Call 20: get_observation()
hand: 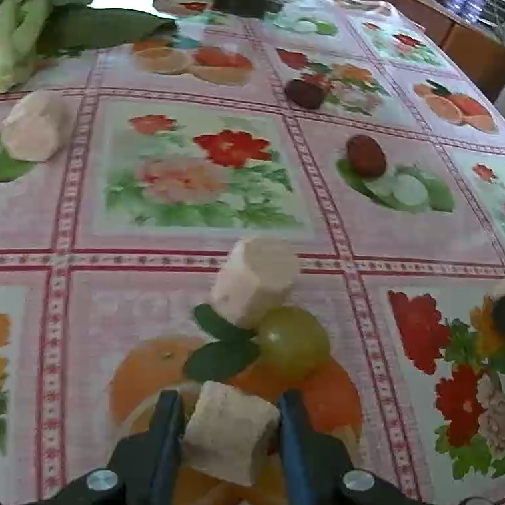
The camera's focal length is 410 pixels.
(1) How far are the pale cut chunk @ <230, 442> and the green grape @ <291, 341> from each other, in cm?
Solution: 4.1 cm
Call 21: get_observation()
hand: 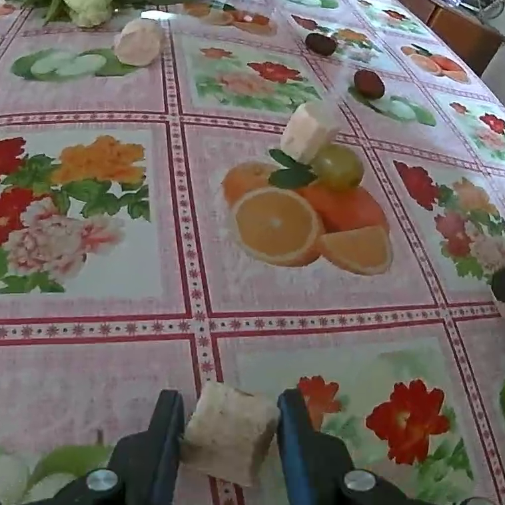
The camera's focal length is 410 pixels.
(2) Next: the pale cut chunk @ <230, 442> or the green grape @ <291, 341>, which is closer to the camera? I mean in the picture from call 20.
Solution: The pale cut chunk
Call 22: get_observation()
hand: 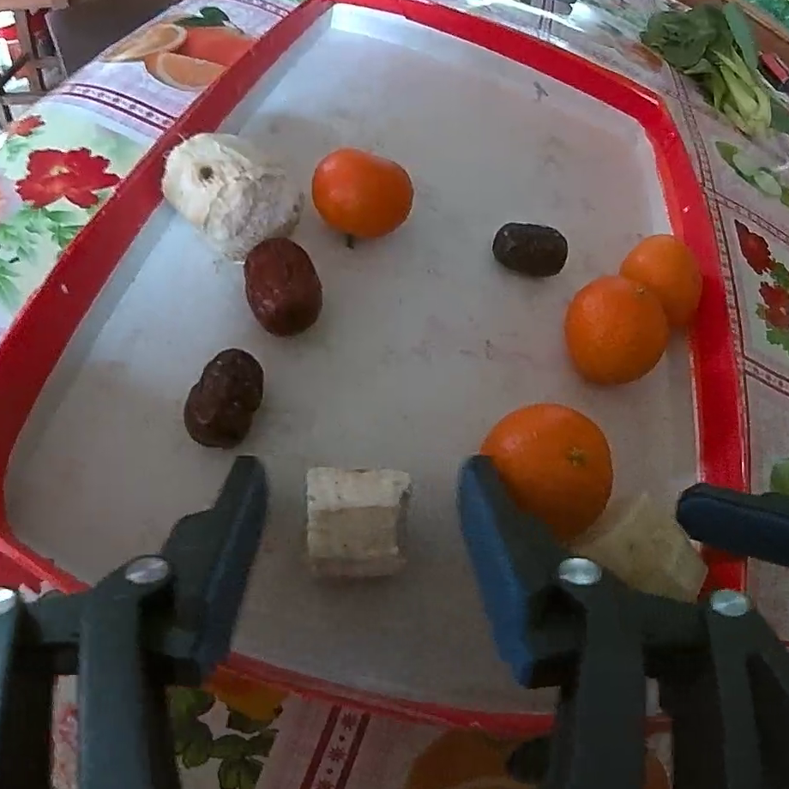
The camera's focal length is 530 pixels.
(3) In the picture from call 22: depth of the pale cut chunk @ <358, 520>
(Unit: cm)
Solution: 10.8 cm
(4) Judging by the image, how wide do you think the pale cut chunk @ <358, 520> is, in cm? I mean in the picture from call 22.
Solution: 2.1 cm
